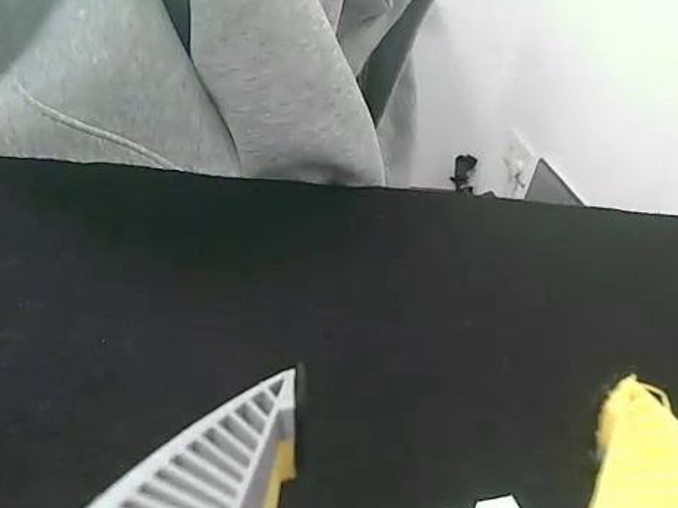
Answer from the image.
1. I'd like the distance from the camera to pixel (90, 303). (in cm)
32.2 centimeters
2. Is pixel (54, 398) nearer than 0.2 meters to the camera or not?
no
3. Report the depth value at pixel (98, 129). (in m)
0.405 meters
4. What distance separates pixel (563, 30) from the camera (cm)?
122.4 centimeters
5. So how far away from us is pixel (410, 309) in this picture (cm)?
35.8 centimeters
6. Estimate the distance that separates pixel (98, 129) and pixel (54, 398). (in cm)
19.0 centimeters
